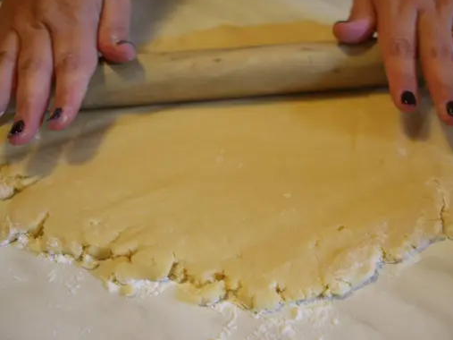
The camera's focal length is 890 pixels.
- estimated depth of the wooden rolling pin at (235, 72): 482 millimeters
